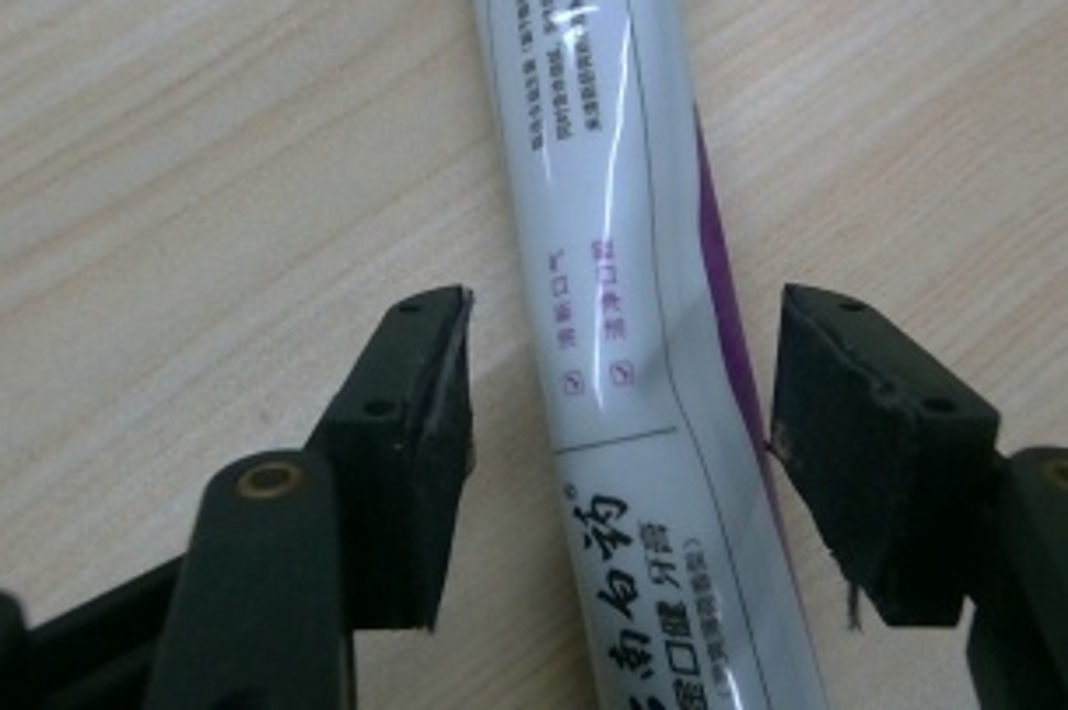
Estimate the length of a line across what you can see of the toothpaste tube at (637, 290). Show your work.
True span ≈ 3.1 cm
Edge pixels: (530, 311), (730, 272)
Span in the image = √((730 − 530)² + (311 − 272)²) = 204 px
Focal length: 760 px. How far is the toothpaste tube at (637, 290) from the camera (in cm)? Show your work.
Distance from the camera = focal length × true span ÷ span in the image = 760 × 3.1 ÷ 204 = 11.5 cm
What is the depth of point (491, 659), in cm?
11.9
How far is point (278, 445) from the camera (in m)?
0.13
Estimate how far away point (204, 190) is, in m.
0.14
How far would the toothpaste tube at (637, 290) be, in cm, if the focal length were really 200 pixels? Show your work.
Distance from the camera = focal length × true span ÷ span in the image = 200 × 3.1 ÷ 204 = 3.0 cm
